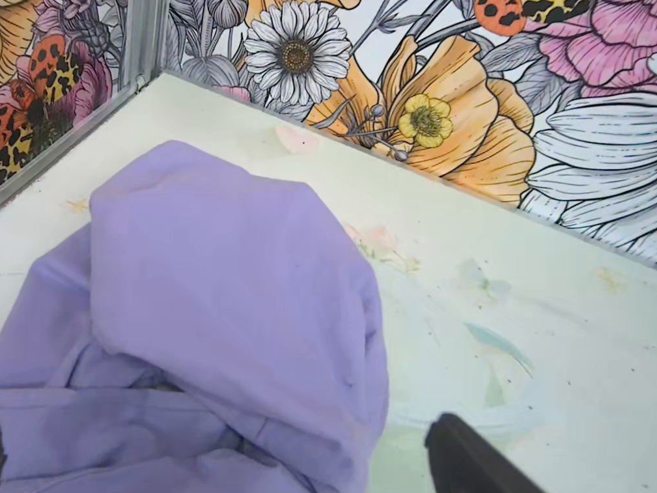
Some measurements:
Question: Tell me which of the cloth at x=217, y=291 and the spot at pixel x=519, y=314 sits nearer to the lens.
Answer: the cloth at x=217, y=291

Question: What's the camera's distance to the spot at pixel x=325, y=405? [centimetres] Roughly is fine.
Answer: 24 centimetres

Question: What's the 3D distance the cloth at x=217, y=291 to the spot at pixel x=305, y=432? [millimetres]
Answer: 80 millimetres

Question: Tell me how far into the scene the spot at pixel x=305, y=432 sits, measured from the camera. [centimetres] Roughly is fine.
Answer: 24 centimetres

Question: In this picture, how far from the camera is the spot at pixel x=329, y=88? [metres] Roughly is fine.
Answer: 0.54 metres

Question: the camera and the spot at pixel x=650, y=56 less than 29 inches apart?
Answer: yes

